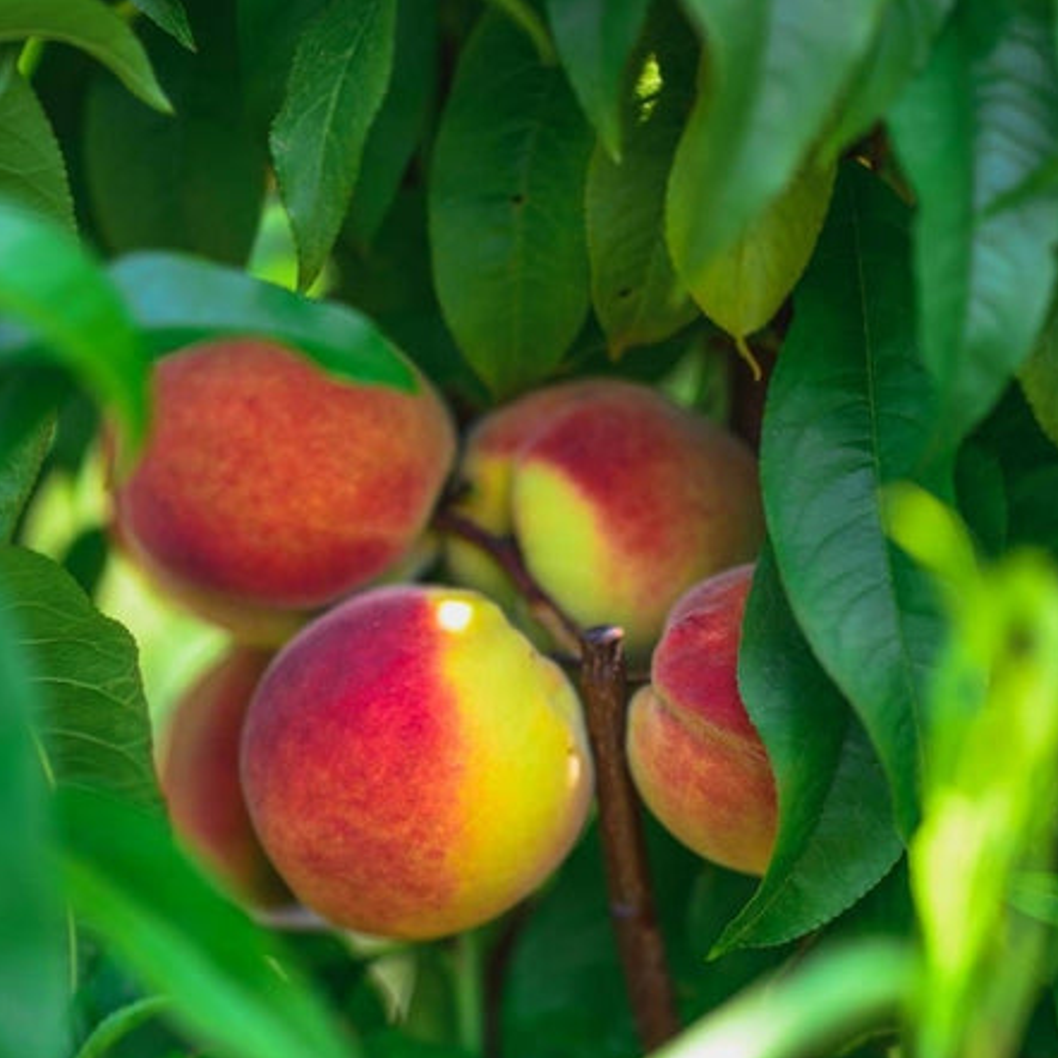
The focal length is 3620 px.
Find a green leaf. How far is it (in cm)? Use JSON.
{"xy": [848, 465], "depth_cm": 64.7}
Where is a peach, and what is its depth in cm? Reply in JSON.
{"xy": [415, 762], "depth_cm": 71.0}
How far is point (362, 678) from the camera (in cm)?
71.9
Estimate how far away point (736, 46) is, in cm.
55.5
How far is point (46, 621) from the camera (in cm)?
68.0
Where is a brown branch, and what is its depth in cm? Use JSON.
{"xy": [606, 783], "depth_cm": 73.4}
